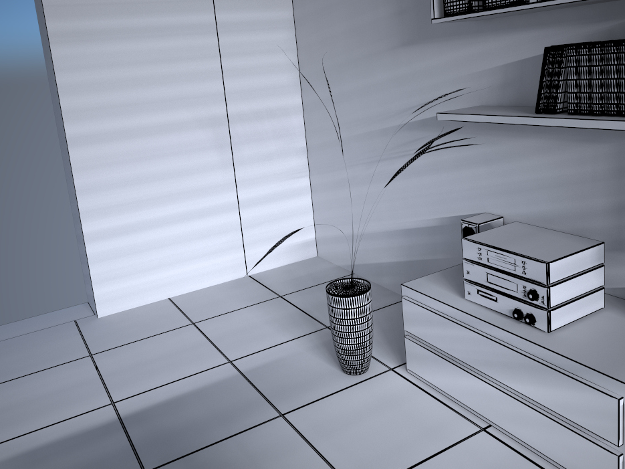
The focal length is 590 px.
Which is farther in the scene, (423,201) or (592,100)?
(423,201)

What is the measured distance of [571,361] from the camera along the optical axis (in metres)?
2.02

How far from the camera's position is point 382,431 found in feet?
8.23

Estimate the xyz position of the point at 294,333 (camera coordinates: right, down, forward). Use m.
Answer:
(-0.10, 0.56, 3.44)

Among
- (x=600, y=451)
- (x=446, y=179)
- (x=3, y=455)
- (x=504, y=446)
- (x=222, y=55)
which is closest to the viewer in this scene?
(x=600, y=451)

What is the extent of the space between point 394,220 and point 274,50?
154 centimetres

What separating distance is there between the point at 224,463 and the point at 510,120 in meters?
1.77

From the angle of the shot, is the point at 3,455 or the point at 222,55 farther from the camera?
the point at 222,55

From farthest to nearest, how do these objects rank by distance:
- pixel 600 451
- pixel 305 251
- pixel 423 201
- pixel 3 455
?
1. pixel 305 251
2. pixel 423 201
3. pixel 3 455
4. pixel 600 451

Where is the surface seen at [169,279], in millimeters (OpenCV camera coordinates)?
(-986, 308, 4123)

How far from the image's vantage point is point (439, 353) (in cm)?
265

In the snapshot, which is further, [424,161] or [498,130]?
[424,161]

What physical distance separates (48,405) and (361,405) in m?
1.52

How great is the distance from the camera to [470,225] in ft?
9.29

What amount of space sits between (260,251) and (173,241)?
669 millimetres

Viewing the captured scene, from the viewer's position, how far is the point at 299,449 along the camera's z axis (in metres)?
2.45

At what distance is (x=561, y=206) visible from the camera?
8.41ft

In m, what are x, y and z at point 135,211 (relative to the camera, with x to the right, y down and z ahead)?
(-1.17, -0.15, 3.90)

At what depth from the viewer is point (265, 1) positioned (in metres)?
4.03

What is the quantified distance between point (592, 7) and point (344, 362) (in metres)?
1.89

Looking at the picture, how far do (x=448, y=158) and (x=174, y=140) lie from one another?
6.11 ft

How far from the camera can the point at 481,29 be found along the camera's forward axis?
8.83 feet

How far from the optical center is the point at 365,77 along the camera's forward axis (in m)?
3.58
